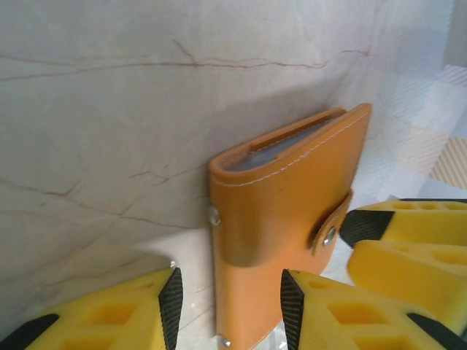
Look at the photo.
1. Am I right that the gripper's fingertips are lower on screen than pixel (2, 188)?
yes
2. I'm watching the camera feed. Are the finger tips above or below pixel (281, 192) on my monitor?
below
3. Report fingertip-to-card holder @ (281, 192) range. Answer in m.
0.034 meters
